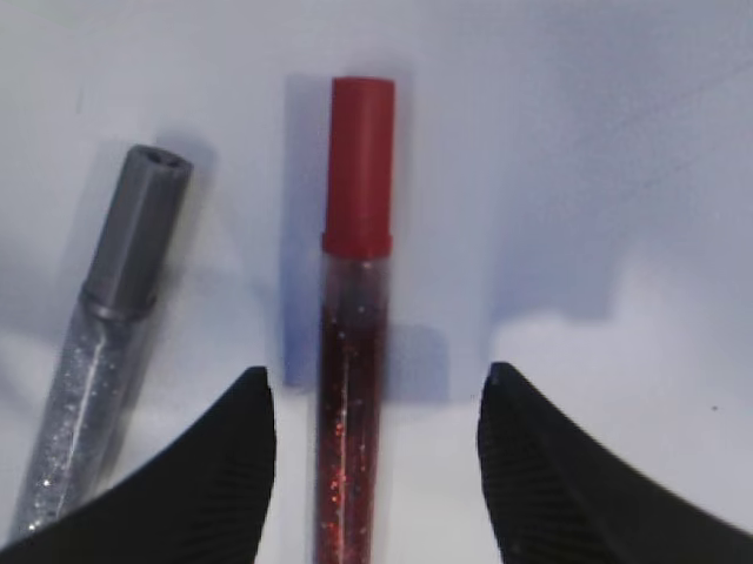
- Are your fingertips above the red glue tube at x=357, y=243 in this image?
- No.
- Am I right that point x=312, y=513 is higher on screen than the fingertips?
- No.
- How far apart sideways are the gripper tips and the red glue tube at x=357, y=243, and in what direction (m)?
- Left by 0.003 m.
